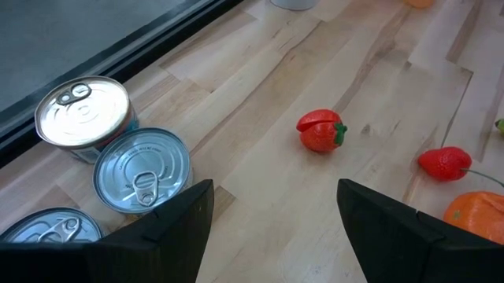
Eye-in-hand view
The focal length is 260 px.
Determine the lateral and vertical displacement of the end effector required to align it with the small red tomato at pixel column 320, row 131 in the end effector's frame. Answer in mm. Move 57 mm right and 21 mm down.
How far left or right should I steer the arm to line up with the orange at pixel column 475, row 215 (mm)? It comes to 177 mm right.
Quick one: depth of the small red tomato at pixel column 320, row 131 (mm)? That's 259 mm.
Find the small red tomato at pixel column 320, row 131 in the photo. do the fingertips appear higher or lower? In the photo, the fingertips appear lower than the small red tomato at pixel column 320, row 131.
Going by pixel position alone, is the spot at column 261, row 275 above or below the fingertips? In the image, the spot at column 261, row 275 is below the fingertips.
